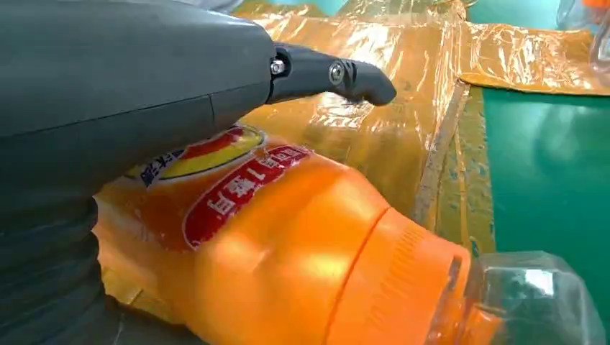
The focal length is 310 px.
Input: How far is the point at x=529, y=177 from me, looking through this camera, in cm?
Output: 13.7 cm.
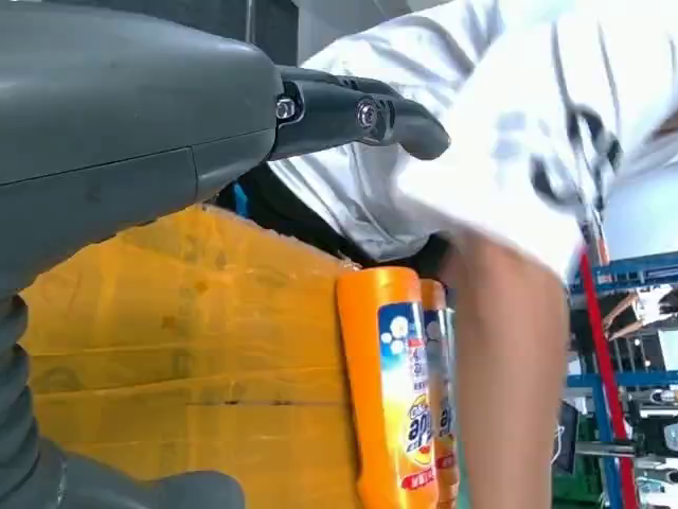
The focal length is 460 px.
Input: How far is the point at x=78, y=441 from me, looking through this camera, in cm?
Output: 23.1 cm.
